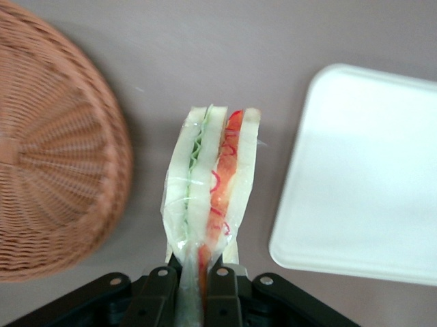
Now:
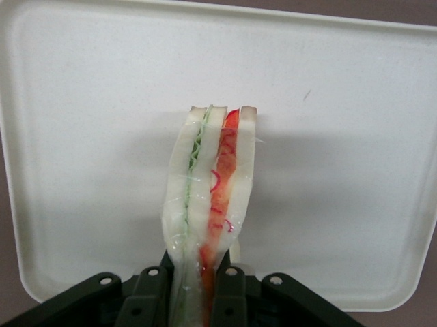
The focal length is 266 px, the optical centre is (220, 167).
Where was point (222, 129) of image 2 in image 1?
moved
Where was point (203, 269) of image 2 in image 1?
moved
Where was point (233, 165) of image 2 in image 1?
moved
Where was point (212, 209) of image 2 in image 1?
moved
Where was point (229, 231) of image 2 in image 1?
moved
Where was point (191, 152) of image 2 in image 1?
moved
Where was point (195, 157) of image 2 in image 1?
moved
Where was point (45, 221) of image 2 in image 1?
[291, 208]
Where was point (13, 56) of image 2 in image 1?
[312, 101]
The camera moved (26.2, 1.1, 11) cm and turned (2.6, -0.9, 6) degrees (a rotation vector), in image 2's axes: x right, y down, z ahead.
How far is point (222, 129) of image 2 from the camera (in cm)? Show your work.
Same point in image 1: it moved, so can't triangulate
Depth ≈ 15.4 cm
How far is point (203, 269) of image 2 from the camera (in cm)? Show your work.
Same point in image 1: it moved, so can't triangulate
Depth ≈ 12.2 cm
